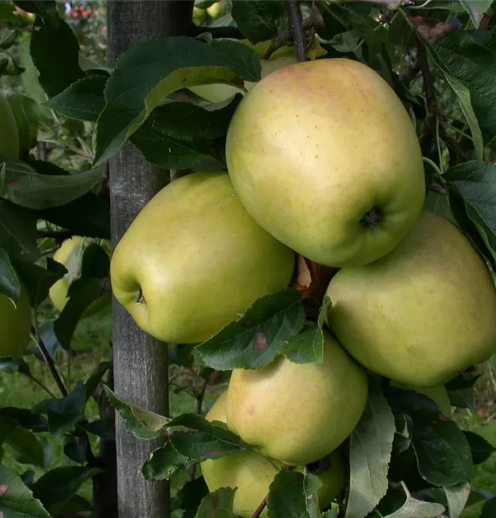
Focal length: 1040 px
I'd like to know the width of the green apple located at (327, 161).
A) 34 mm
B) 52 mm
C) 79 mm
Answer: C) 79 mm
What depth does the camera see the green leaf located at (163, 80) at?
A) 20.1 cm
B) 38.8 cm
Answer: B) 38.8 cm
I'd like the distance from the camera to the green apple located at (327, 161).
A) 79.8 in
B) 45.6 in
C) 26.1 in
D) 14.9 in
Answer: D) 14.9 in
